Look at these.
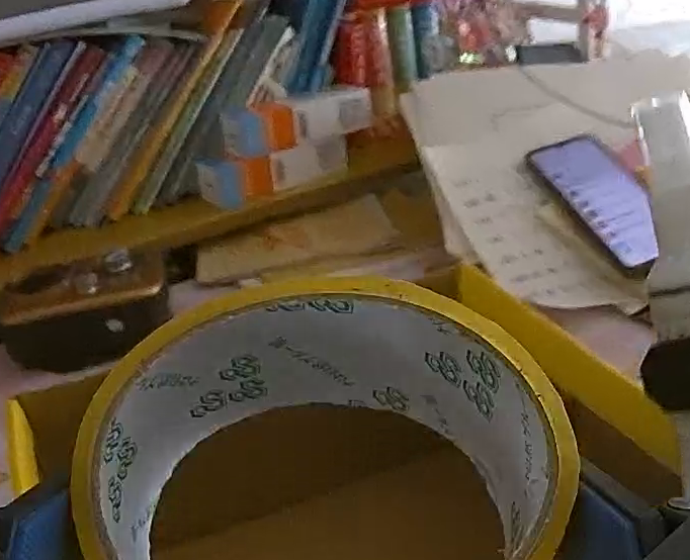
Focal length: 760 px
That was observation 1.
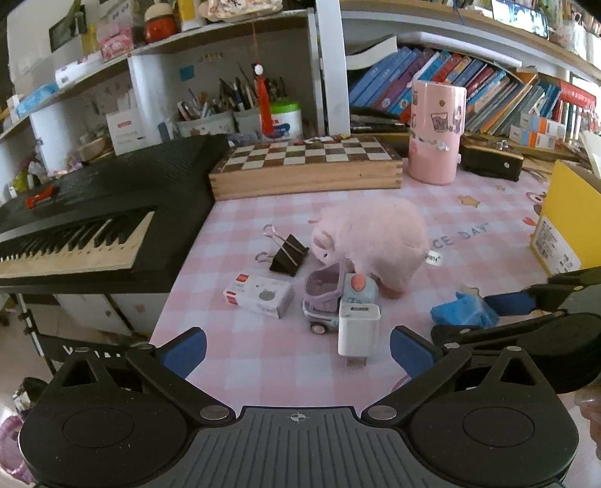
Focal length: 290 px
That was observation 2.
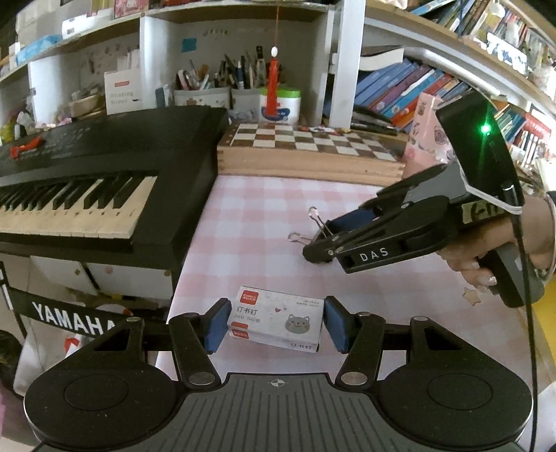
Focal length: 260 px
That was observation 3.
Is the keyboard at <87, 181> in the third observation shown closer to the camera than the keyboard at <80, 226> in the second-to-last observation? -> yes
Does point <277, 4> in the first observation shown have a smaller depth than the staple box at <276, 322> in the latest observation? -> no
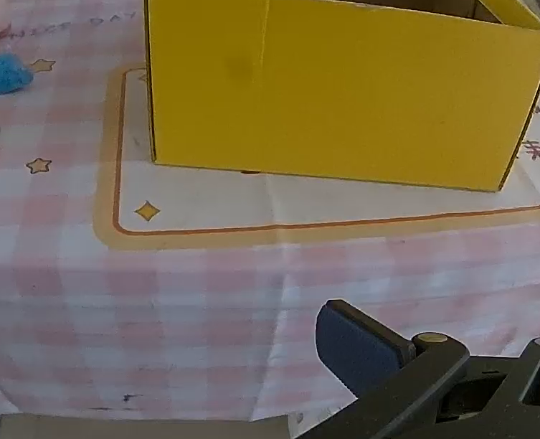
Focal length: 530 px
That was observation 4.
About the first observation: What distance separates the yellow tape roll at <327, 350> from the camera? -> around 152 millimeters
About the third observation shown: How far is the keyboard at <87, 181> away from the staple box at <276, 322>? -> around 365 millimeters
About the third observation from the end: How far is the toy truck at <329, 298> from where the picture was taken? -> around 198 millimeters
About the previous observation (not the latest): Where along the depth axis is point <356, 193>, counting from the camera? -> around 357 millimeters
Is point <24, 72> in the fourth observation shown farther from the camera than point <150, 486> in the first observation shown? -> yes
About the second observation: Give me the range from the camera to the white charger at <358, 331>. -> around 175 millimeters
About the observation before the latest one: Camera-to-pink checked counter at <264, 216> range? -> around 298 millimeters
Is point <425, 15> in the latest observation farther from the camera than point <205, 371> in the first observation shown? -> yes
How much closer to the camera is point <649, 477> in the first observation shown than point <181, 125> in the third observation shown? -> 116 millimeters
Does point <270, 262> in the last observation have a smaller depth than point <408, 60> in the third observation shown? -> yes
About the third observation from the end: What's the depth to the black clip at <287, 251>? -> around 282 millimeters
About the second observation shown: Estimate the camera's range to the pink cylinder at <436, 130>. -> around 366 millimeters
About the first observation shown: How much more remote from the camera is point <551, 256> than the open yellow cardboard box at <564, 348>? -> around 259 millimeters
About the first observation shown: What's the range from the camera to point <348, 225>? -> around 717 millimeters
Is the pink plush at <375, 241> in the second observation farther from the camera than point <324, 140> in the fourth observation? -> no
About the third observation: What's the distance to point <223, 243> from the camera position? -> around 257 millimeters
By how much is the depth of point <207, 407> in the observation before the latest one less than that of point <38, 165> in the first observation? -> 604 millimeters
